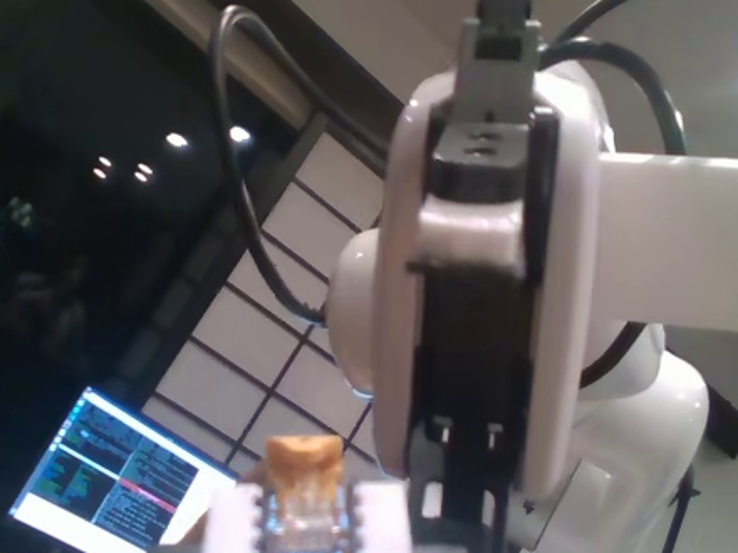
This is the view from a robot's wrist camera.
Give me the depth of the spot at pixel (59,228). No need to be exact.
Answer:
320cm
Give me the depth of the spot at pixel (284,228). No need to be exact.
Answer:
356cm
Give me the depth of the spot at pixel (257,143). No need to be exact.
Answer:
353cm
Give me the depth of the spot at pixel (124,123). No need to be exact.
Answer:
334cm
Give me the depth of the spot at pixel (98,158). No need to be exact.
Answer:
328cm
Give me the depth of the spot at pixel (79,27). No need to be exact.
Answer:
327cm
